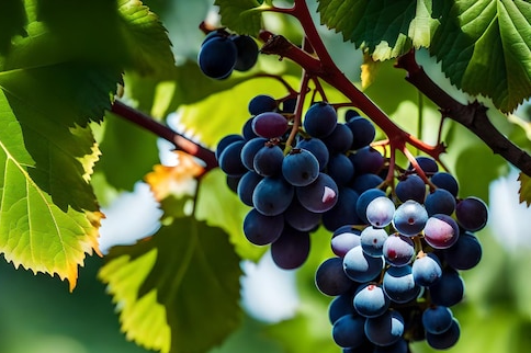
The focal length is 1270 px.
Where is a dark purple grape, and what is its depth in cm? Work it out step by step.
Location: (291, 249)
Edge pixels: (279, 266), (302, 231)
Size in pixels = √((302 - 279)² + (266 - 231)²) = 42 px
Actual size ≈ 1.8 cm
Distance from the camera = focal length × actual size / size in pixels = 1270 × 1.8 / 42 = 54.4 cm
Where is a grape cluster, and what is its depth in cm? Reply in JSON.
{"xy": [399, 280], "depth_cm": 52.0}
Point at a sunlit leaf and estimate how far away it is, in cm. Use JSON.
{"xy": [177, 289], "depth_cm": 63.6}
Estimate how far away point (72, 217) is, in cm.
50.8
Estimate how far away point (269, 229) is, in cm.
53.4
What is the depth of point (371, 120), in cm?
53.6
